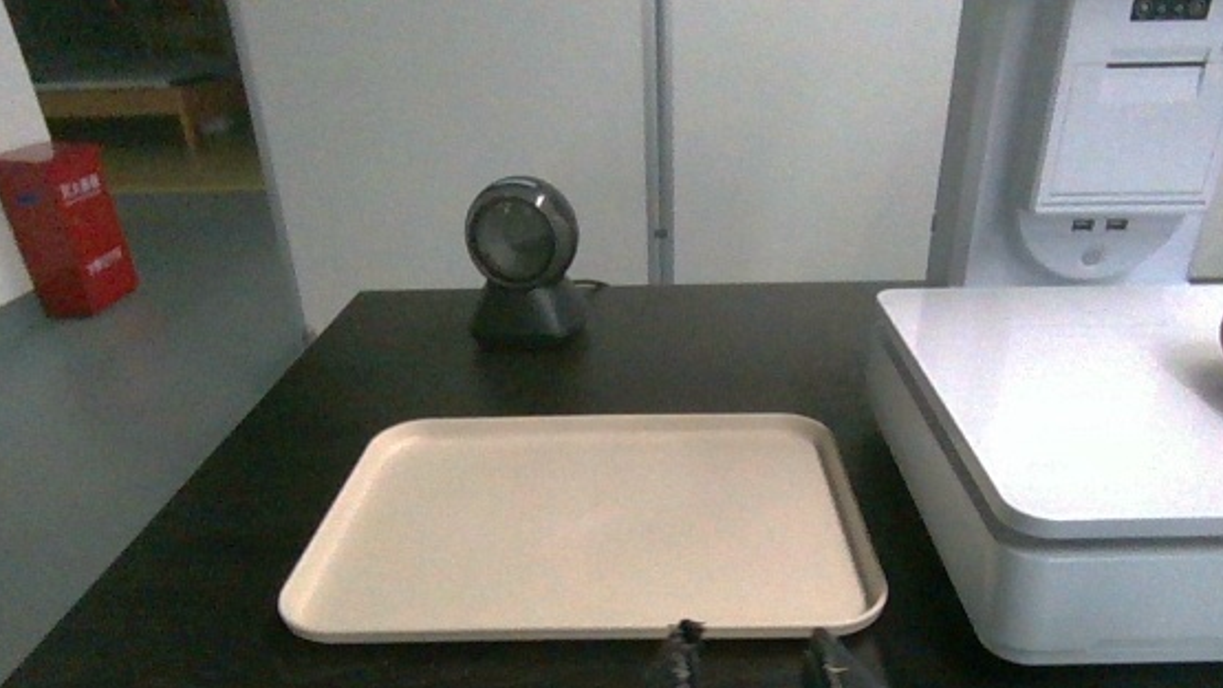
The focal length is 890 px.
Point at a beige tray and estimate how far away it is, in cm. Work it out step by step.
Location: (545, 528)
Edge pixels: (317, 532), (863, 524)
Apparent size = √((863 − 317)² + (532 − 524)²) = 546 px
True size ≈ 30.2 cm
Distance from the camera = focal length × true size ÷ apparent size = 890 × 30.2 ÷ 546 = 49.2 cm
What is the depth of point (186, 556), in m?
0.49
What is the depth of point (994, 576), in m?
0.37
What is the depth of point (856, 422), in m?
0.61
